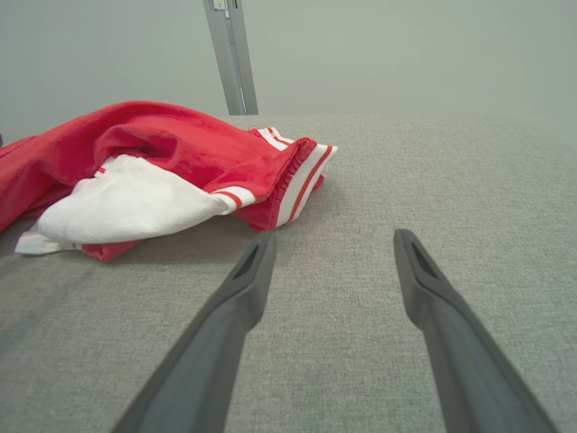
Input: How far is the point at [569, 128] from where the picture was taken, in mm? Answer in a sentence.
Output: The range from the camera to the point at [569, 128] is 674 mm.
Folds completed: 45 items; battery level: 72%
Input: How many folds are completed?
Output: 45 items have been folded.
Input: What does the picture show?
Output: A red and white garment lies crumpled on a grey surface, with two dark gripper fingers in the foreground.
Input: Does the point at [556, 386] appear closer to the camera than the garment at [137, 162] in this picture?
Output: Yes
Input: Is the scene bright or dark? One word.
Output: Bright
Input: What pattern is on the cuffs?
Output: Red and white stripes
